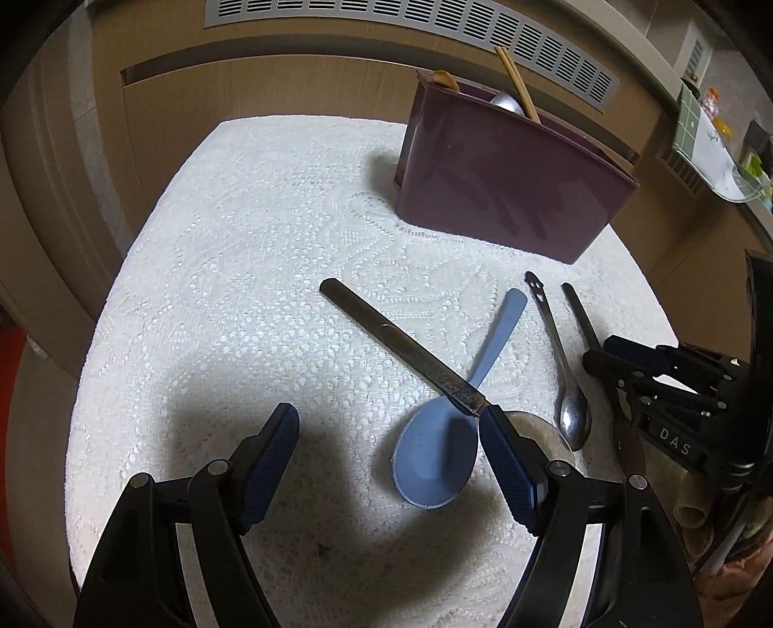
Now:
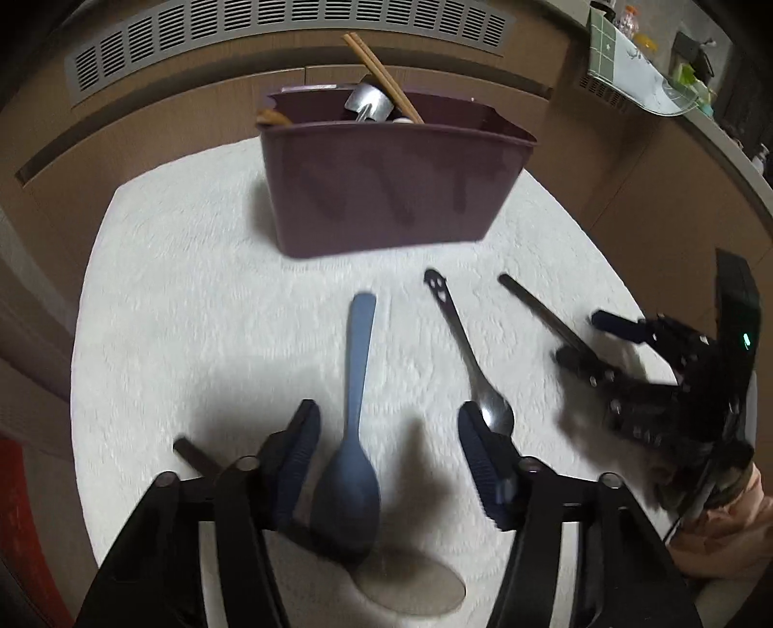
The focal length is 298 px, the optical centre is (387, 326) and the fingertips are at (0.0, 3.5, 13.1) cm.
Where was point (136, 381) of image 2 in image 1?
[207, 283]
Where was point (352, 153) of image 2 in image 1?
[497, 140]
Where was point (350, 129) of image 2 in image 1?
[505, 117]
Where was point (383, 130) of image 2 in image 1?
[532, 129]
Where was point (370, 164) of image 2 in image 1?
[507, 157]
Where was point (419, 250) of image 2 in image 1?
[522, 254]
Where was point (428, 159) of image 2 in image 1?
[556, 170]
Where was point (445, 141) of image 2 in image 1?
[573, 158]
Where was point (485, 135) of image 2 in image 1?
[604, 164]
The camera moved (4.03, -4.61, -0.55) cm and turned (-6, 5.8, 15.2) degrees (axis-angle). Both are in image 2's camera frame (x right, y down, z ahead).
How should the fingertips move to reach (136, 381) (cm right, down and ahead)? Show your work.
In image 1: (207, 283)
Lens distortion: too large to triangulate
Depth by eye ≈ 14.0 cm
Right of the camera ≈ -16.3 cm
Down from the camera ≈ 3.6 cm
From the fingertips = (right, down, depth) − fingertips = (-16.3, 3.6, 14.0) − (0.0, 3.5, 13.1) = (-16.3, 0.1, 0.9) cm
Is that point where the fingertips would close? no
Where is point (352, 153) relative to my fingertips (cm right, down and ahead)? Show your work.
In image 1: (497, 140)
Lens distortion: too large to triangulate
Depth by eye ≈ 14.0 cm
Right of the camera ≈ -1.9 cm
Down from the camera ≈ -9.3 cm
From the fingertips = (right, down, depth) − fingertips = (-1.9, -9.3, 14.0) − (0.0, 3.5, 13.1) = (-1.9, -12.8, 0.9) cm
Is that point where the fingertips would close? no
